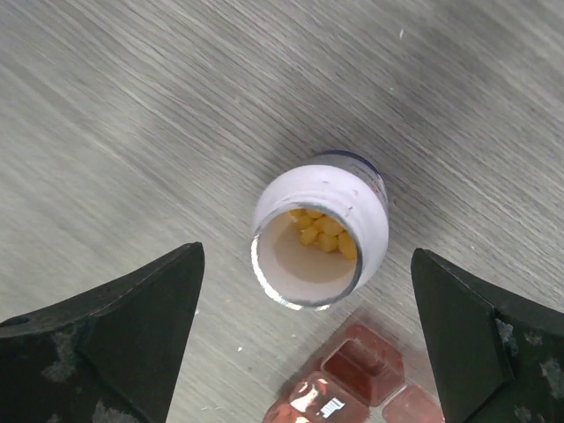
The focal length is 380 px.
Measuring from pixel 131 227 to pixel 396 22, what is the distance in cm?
18.3

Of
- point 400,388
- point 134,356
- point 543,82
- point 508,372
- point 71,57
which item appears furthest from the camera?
point 71,57

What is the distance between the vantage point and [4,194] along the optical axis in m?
0.252

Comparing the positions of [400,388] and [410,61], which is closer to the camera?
[410,61]

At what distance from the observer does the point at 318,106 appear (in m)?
0.188

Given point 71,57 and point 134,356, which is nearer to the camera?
point 134,356

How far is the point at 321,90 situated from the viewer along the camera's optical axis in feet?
0.609

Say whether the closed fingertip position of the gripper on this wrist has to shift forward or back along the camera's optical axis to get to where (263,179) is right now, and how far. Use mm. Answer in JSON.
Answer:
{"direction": "forward", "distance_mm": 56}

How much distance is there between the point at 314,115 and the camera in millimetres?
190

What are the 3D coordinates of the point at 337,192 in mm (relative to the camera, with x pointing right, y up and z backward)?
(18, 6, -123)

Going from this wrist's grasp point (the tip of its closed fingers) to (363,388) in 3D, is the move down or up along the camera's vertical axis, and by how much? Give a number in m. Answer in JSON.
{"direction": "down", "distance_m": 0.077}

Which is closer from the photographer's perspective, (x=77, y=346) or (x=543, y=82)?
(x=77, y=346)

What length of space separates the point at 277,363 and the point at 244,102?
15.3 centimetres

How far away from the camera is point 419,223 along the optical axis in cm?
18.9

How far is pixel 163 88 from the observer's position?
8.15 inches

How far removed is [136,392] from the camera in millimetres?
100

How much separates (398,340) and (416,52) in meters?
0.150

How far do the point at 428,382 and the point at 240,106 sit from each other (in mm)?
184

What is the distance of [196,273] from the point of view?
151 mm

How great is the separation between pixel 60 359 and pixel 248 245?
148mm

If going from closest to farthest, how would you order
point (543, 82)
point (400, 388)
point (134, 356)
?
point (134, 356) → point (543, 82) → point (400, 388)

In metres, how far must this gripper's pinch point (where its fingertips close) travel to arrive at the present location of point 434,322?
0.053

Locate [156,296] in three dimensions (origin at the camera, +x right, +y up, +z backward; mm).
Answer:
(-36, -24, -111)

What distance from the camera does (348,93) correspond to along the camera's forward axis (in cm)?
18.2

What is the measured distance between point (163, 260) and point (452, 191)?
5.33 inches

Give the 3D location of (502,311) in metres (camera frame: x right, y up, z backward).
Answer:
(0.049, -0.022, -0.081)

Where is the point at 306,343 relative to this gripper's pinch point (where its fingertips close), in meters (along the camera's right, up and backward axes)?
(0.006, -0.060, -0.074)
